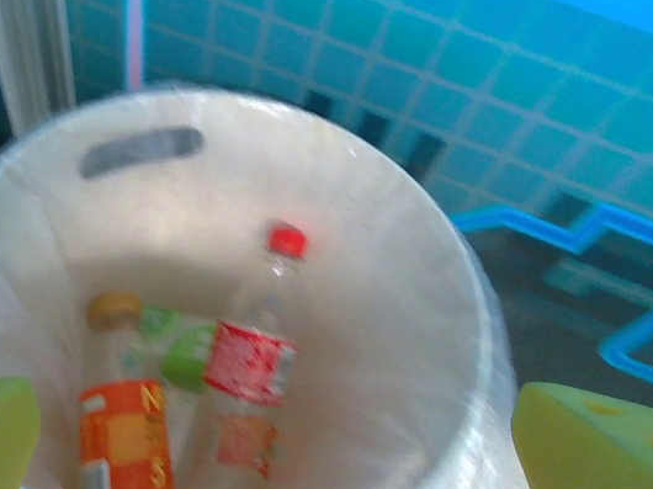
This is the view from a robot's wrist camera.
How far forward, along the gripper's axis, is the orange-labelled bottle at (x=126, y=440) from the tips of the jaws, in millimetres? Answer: 141 millimetres
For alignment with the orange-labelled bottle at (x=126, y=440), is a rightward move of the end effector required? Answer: No
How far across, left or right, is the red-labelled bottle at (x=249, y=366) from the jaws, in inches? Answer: 0.7 inches left
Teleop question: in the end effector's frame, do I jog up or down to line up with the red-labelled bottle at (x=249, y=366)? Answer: Down
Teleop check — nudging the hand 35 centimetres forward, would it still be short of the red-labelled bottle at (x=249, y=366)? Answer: No
